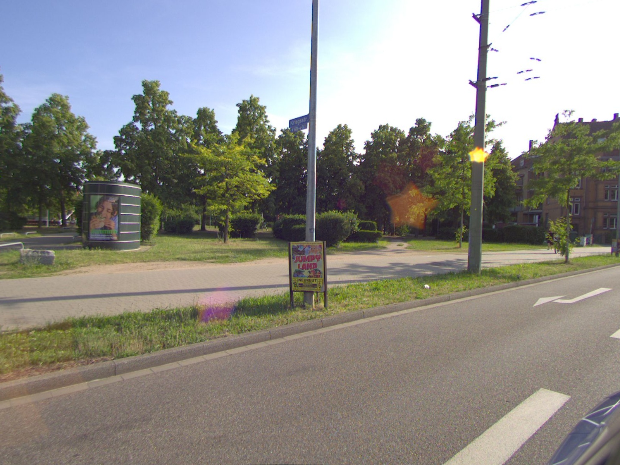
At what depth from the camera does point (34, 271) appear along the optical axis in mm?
8890

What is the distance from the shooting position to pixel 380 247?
24.1 m

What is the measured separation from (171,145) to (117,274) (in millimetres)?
30930

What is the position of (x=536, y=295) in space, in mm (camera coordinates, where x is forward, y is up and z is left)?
(9386, -1427, -5276)

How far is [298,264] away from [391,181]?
34.8 m

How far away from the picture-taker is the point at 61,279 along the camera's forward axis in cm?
794

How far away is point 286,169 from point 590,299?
3268 cm

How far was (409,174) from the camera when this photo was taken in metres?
43.4

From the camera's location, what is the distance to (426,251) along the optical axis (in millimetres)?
21998

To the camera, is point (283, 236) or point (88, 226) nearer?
point (88, 226)

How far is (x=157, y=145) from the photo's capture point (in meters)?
32.8

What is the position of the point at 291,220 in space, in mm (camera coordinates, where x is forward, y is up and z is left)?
(29050, 862, 1396)

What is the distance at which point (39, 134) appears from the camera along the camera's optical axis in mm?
32655

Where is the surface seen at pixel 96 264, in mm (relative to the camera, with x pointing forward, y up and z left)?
(10603, -873, 6084)

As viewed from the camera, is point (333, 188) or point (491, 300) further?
point (333, 188)

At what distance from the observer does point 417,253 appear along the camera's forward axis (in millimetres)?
20242

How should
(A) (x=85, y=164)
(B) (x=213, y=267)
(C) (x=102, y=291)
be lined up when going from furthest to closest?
1. (A) (x=85, y=164)
2. (B) (x=213, y=267)
3. (C) (x=102, y=291)

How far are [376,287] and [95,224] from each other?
1159cm

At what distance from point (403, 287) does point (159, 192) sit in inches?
1175

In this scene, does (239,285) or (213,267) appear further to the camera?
(213,267)

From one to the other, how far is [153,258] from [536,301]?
10.8 meters

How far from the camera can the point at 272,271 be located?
1080cm

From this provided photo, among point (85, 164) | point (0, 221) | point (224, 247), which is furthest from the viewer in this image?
point (85, 164)
